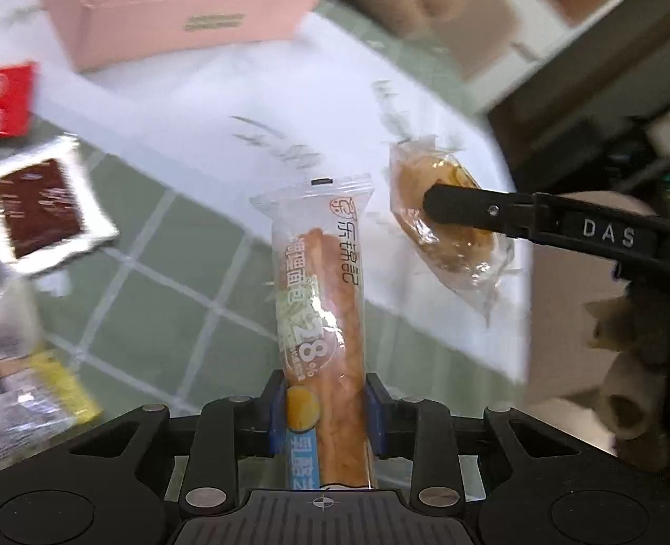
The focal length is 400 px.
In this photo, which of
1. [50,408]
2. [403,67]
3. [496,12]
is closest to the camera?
[50,408]

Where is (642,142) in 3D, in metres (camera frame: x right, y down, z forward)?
(1.628, -0.707, 1.552)

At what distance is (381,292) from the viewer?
0.823ft

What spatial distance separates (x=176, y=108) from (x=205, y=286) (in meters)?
0.121

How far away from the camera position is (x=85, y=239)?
161mm

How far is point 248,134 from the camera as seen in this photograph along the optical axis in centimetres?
24.5

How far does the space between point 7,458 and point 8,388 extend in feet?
0.095

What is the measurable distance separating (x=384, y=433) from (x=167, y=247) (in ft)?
0.460

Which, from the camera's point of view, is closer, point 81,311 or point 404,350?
point 81,311

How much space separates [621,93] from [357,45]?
115.87 inches

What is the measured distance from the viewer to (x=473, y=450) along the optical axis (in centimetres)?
8.9

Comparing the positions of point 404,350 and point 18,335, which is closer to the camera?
point 18,335

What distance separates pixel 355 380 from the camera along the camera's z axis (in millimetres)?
134

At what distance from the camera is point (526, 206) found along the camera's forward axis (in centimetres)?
14.7

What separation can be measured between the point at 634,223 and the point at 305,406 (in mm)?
132

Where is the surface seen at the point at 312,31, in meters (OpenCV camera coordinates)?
(-0.021, -0.245, 0.351)

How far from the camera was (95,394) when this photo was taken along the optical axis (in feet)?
0.455

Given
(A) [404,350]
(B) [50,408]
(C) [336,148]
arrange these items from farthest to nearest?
1. (C) [336,148]
2. (A) [404,350]
3. (B) [50,408]

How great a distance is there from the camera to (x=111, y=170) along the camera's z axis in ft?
0.599

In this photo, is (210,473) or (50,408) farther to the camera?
(50,408)

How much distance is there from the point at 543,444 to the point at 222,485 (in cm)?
7.0

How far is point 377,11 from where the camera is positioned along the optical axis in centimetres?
42.1

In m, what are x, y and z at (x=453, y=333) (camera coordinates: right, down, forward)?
(0.085, 0.043, 0.274)
